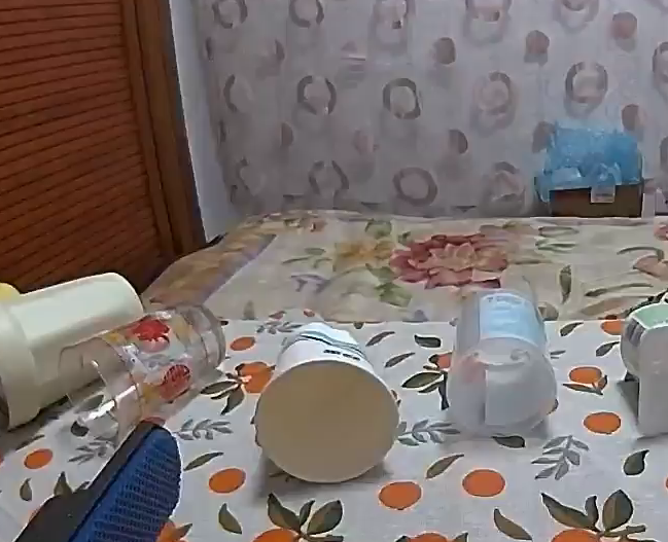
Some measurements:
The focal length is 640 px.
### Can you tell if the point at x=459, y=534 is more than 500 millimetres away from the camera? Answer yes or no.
No

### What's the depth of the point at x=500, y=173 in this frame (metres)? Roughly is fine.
2.19 metres

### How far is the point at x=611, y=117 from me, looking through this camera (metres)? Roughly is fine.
1.98 metres

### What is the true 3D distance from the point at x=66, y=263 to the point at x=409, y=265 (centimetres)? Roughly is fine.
73 centimetres

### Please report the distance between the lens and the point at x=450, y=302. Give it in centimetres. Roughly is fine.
116 centimetres

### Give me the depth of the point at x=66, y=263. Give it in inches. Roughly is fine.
48 inches

